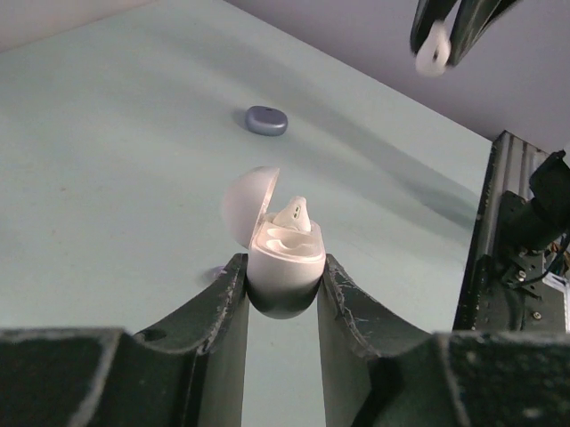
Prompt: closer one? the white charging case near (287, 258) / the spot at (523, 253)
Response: The white charging case near (287, 258)

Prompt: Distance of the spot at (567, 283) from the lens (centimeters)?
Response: Around 53.4 cm

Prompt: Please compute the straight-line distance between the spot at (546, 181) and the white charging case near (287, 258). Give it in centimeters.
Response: Around 50.9 cm

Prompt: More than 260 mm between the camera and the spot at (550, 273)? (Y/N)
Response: Y

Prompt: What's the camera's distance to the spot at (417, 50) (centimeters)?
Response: Around 18.6 cm

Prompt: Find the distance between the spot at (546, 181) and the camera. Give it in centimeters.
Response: Around 48.8 cm

